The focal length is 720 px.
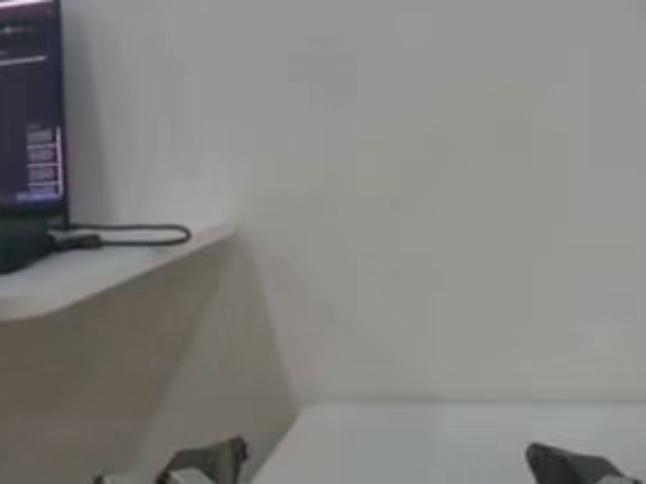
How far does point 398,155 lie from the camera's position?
717 millimetres

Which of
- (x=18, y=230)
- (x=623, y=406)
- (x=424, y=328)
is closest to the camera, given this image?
(x=18, y=230)

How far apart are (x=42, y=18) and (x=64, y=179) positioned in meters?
0.17

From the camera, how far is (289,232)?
29.96 inches

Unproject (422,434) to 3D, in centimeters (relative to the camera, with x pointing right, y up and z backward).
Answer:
(9.3, -18.0, -65.9)

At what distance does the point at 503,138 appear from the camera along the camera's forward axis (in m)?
0.69

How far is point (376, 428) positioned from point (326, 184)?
25.0 centimetres

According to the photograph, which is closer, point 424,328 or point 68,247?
point 68,247

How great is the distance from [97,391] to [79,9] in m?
0.43

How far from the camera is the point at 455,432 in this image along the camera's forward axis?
0.66 m

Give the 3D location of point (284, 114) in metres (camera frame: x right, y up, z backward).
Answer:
(-0.038, 0.129, -0.742)

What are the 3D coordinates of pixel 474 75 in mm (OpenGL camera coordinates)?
(145, 158, -685)

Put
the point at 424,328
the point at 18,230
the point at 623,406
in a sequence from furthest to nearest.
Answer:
the point at 424,328, the point at 623,406, the point at 18,230

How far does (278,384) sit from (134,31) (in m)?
0.41

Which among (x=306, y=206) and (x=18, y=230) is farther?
(x=306, y=206)

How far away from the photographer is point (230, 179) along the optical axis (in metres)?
0.77

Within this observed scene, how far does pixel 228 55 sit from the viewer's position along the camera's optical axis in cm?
74.8

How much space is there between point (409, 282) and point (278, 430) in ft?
0.76

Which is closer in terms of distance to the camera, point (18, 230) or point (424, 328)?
point (18, 230)

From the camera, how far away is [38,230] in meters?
0.60

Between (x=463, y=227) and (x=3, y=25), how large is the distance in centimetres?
52.6

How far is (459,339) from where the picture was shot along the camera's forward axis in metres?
0.73

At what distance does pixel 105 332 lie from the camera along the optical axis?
84.3 centimetres
